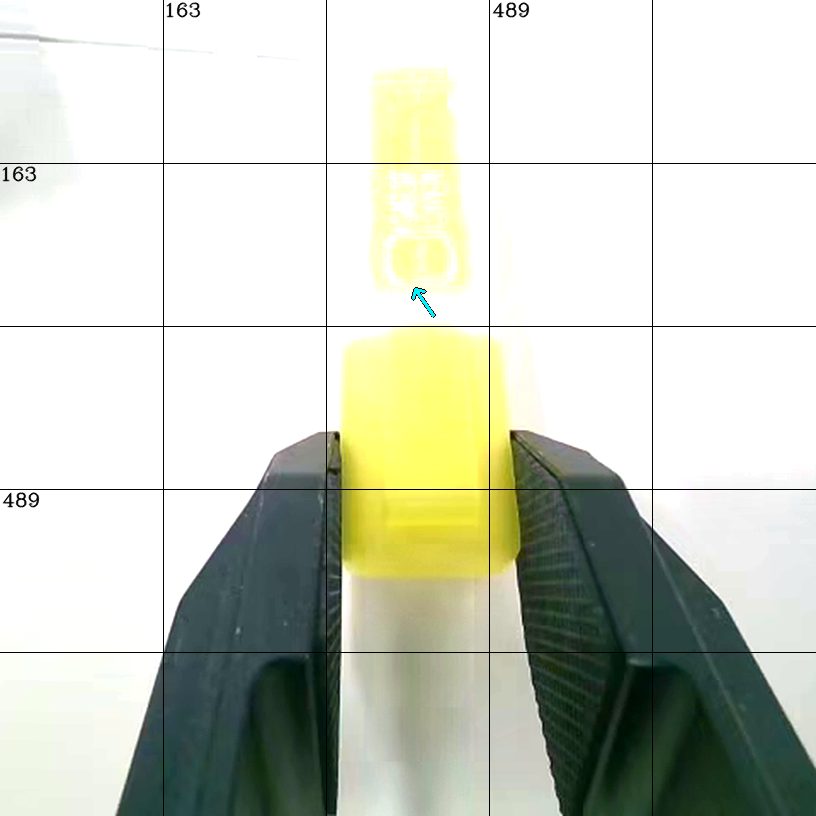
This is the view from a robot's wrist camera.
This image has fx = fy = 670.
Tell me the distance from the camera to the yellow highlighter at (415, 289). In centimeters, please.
10.2 cm
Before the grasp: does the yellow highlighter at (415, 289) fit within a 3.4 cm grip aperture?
yes
